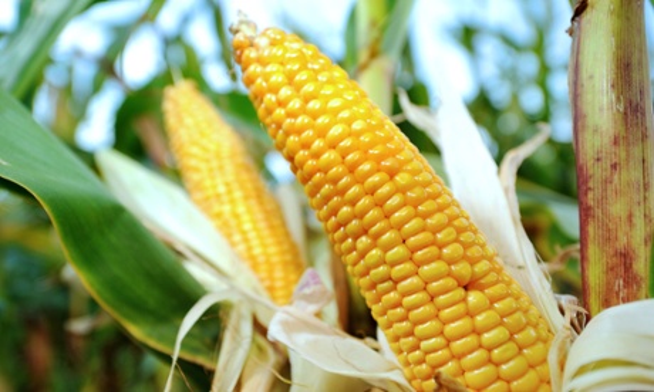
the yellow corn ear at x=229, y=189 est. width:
4 centimeters
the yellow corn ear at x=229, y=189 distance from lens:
65 centimeters
